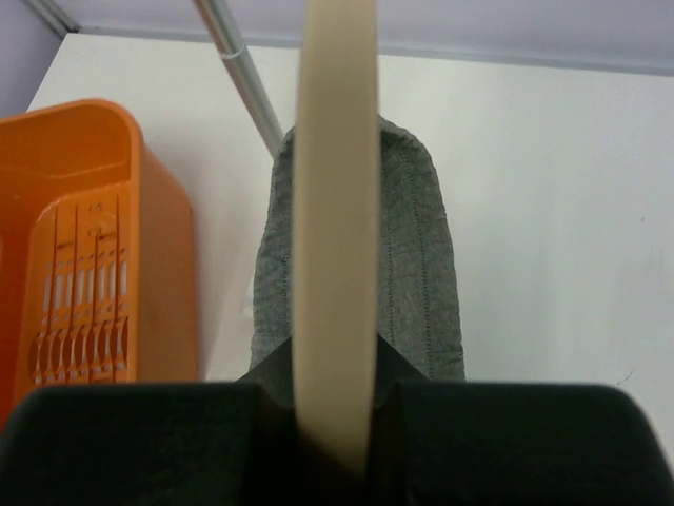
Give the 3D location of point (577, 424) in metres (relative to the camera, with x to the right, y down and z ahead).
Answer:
(0.022, 0.016, 0.038)

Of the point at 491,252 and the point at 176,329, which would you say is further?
the point at 491,252

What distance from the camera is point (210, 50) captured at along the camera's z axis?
0.679 metres

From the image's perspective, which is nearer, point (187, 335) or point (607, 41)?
point (187, 335)

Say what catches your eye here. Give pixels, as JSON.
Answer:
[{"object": "hanger", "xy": [335, 211]}]

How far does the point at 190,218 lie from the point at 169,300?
15.6cm

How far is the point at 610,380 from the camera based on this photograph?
441 mm

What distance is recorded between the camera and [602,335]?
17.89 inches

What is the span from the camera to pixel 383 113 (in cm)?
58.8

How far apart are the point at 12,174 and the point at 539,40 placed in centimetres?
72.7

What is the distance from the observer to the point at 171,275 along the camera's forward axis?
460 millimetres

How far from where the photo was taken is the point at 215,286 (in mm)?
541

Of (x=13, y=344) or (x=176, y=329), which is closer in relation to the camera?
(x=176, y=329)

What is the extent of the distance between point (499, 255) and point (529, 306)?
0.068 m

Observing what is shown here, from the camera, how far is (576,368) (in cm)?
44.8

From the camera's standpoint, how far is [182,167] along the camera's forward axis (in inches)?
24.00

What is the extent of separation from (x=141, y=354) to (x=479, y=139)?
0.477 metres

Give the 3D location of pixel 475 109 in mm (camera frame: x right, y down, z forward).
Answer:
(186, -206, 569)
